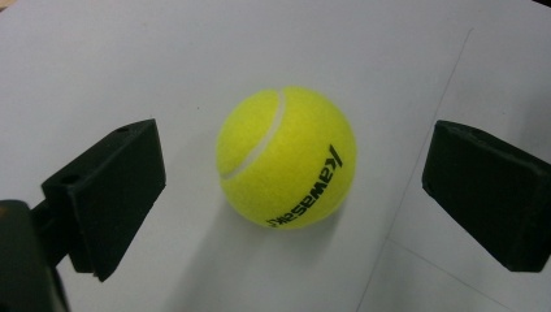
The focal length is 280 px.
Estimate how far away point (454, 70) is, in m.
0.210
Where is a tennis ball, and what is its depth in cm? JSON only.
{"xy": [286, 144], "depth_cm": 10.5}
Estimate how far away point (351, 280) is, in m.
0.149
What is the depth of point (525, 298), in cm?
15.2
